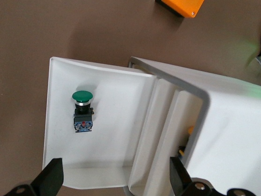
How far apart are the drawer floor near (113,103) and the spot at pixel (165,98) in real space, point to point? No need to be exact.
~13cm
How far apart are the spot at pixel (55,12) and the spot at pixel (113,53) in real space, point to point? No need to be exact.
~15cm
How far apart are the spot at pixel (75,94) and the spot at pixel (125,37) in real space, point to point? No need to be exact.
~18cm
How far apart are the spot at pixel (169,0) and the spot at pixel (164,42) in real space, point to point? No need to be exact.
~11cm
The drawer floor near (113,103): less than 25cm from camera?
no
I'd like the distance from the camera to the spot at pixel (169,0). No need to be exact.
Roughly 36cm from the viewpoint.
